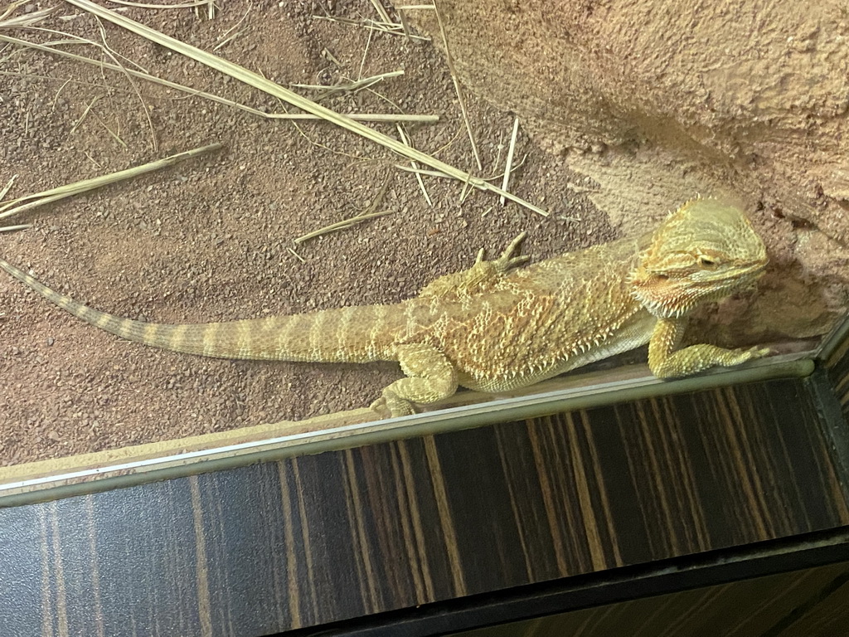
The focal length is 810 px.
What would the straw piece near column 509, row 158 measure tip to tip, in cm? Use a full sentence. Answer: The real-world length of the straw piece near column 509, row 158 comes to approximately 5 cm.
